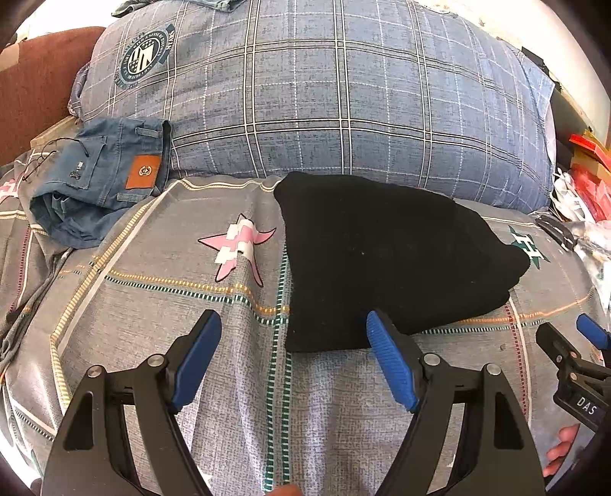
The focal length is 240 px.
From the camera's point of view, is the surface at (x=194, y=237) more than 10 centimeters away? Yes.
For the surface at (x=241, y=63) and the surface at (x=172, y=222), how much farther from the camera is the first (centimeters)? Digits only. 4.1
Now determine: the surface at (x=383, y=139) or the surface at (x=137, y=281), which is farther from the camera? surface at (x=383, y=139)
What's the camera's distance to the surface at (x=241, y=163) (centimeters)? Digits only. 36.1
